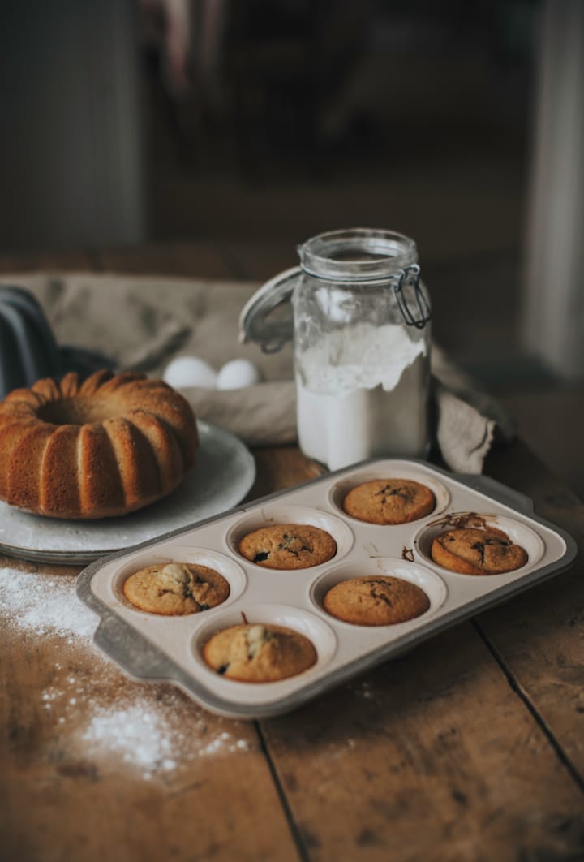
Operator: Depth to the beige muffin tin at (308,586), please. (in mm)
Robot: 840mm
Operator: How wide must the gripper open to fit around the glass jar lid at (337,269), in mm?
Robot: 88mm
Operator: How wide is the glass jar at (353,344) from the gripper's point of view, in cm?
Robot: 12.4cm
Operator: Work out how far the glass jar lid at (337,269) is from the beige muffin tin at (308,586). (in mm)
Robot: 229mm
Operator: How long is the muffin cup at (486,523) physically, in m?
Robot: 0.079m
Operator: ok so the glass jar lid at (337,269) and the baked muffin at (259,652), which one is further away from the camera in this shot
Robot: the glass jar lid
